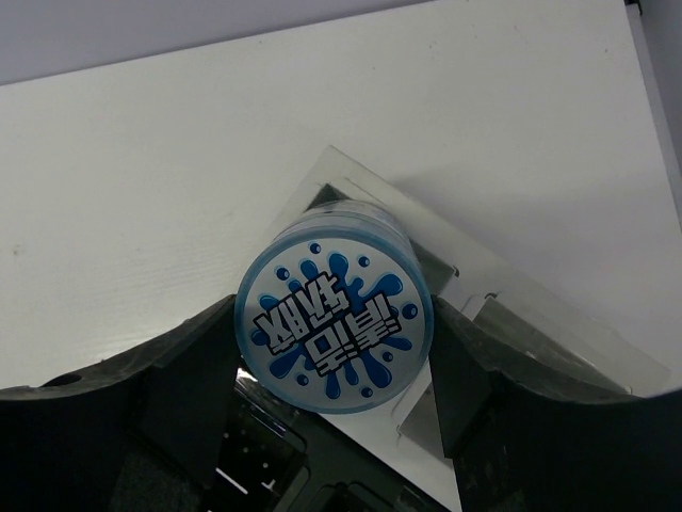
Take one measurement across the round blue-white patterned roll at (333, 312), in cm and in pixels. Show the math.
Real span ≈ 6.2 cm
Edges: (240, 349), (422, 278)
Apparent span = √((422 - 240)² + (349 - 278)²) = 195 px
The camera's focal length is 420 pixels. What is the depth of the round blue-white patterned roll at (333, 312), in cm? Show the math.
Depth = focal length · real span / apparent span = 420 · 6.2 / 195 = 13.4 cm
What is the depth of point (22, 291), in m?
0.34
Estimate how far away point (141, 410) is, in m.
0.07
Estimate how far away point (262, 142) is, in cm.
33.8
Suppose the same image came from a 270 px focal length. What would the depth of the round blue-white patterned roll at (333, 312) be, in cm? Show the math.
Depth = focal length · real span / apparent span = 270 · 6.2 / 195 = 8.6 cm
